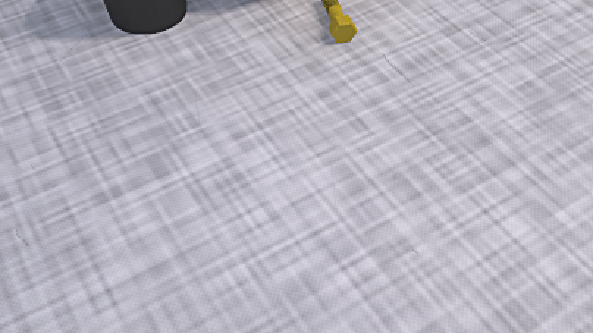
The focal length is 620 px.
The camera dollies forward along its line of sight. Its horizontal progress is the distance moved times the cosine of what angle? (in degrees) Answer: 49 deg
